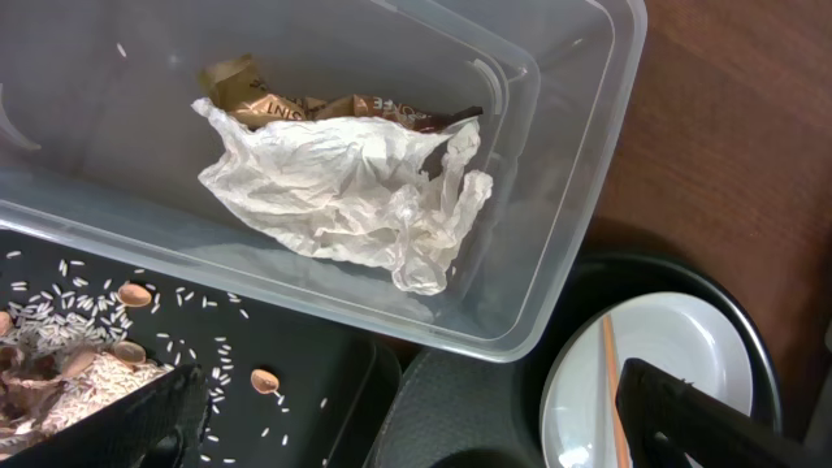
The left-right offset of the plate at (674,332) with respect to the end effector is twenty-one centimetres right.
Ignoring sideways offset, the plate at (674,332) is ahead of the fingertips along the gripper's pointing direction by twenty centimetres.
